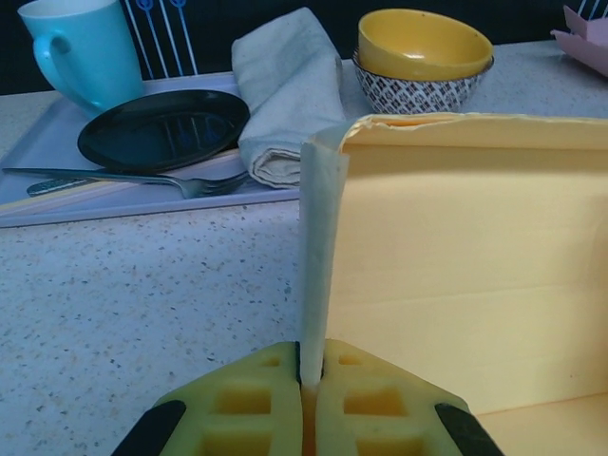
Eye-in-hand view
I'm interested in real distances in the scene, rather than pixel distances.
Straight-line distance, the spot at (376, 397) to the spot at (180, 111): 35.4 centimetres.
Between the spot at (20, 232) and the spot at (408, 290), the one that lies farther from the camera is the spot at (20, 232).
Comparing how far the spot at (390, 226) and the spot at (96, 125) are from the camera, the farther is the spot at (96, 125).
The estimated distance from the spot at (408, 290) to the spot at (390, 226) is 2.2 centimetres.
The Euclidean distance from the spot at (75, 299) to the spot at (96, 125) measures 17.9 centimetres.
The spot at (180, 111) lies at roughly 36.2 centimetres from the camera.
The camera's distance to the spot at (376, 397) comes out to 6.9 centimetres.
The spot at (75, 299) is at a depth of 22.8 centimetres.
